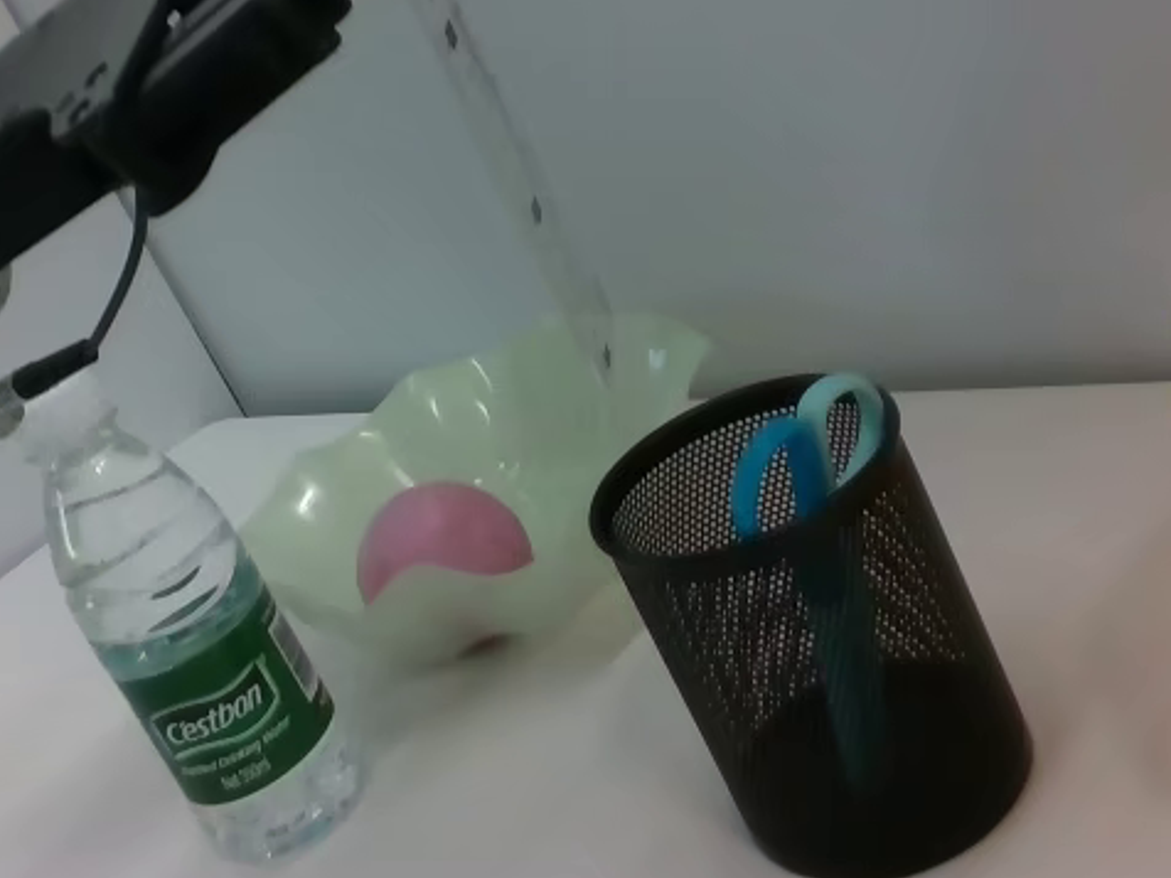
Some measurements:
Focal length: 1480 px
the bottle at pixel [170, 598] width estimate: 57 millimeters
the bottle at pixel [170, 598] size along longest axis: 177 millimeters
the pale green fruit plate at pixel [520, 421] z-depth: 687 millimeters
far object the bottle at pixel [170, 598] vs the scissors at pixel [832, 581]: the bottle
